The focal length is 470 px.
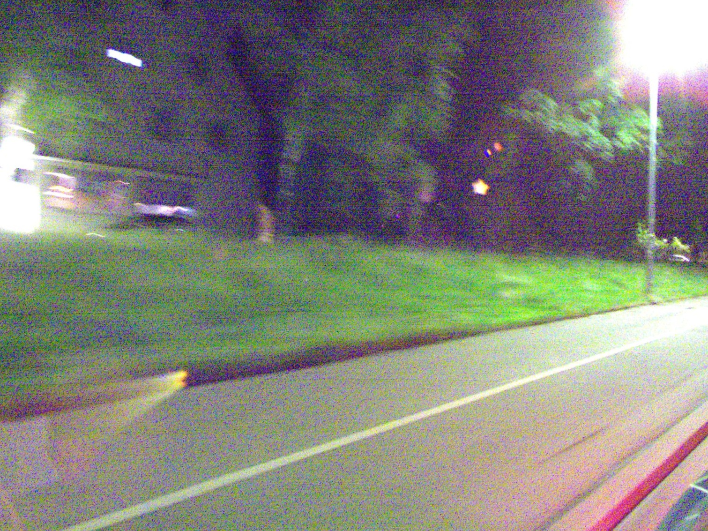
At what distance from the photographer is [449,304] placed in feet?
29.2

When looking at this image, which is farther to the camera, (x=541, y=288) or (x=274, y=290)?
(x=541, y=288)

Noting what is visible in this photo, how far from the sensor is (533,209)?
21.6m

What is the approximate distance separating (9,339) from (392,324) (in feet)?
15.4

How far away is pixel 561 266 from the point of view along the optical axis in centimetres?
1588

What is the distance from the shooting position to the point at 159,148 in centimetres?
1956

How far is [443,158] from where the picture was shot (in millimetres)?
20061

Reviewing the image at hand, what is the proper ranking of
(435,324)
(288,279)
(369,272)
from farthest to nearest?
1. (369,272)
2. (288,279)
3. (435,324)

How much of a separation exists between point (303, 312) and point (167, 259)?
8.67 ft

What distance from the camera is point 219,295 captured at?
624 cm

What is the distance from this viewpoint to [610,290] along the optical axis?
44.0ft

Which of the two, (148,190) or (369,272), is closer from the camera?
(369,272)

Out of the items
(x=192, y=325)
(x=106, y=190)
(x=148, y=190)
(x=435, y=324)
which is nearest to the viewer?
(x=192, y=325)

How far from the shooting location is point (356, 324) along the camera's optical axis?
22.7ft

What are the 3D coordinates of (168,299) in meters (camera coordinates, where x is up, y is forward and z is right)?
(-0.46, 6.47, -2.62)

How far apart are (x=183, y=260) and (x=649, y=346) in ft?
24.5

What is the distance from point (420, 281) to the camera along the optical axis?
9904mm

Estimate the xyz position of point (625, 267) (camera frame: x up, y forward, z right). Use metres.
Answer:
(-0.06, 18.65, 10.54)

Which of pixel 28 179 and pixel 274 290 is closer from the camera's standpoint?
pixel 274 290

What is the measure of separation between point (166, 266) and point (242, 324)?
2.32 metres

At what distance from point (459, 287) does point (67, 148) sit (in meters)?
15.7

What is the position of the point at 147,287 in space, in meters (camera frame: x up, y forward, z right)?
(-0.29, 6.32, -2.86)

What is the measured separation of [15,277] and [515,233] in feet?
71.7
